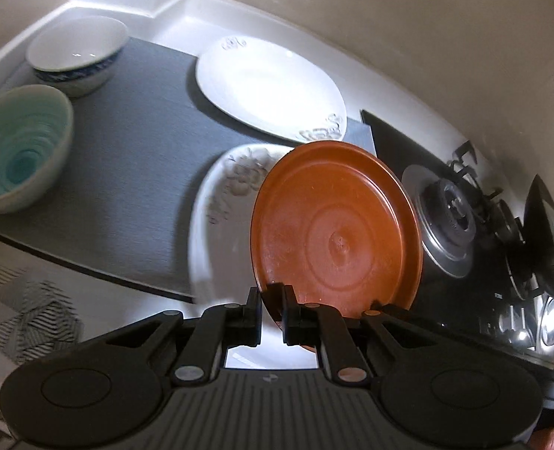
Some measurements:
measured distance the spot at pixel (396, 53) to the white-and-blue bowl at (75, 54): 545mm.
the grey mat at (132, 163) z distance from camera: 232mm.
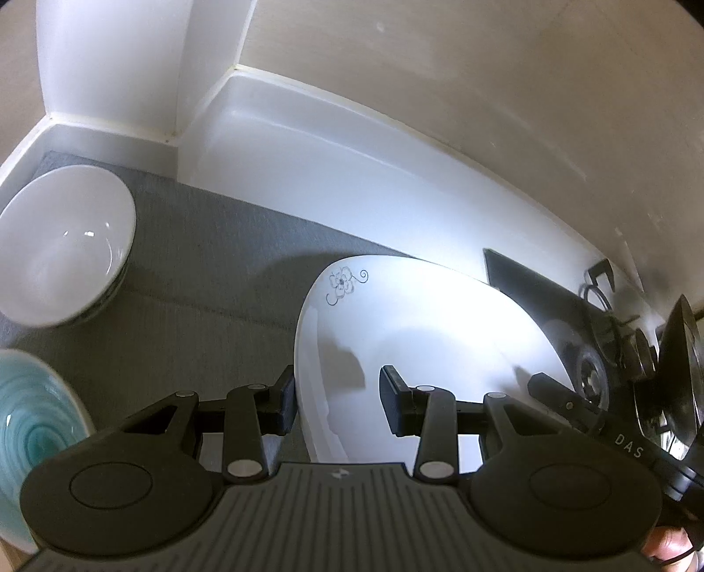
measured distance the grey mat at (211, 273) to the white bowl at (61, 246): 134mm.
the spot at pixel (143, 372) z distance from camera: 204mm.
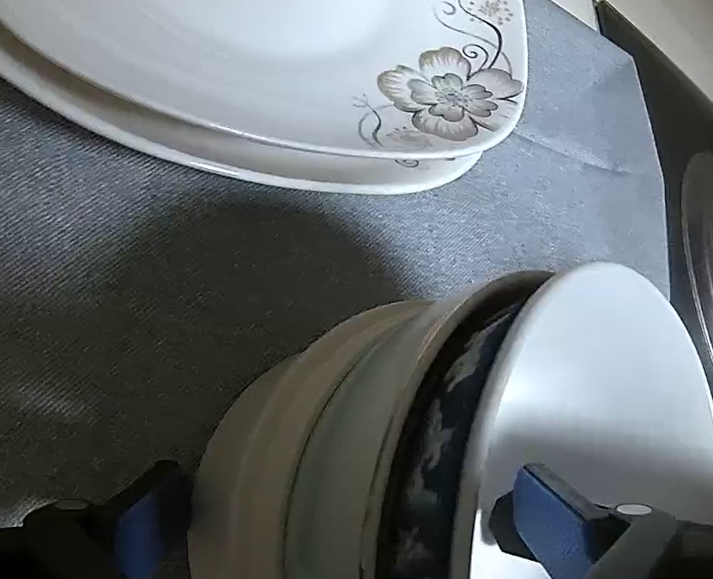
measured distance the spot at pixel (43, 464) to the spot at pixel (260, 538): 53mm.
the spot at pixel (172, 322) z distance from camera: 153mm.
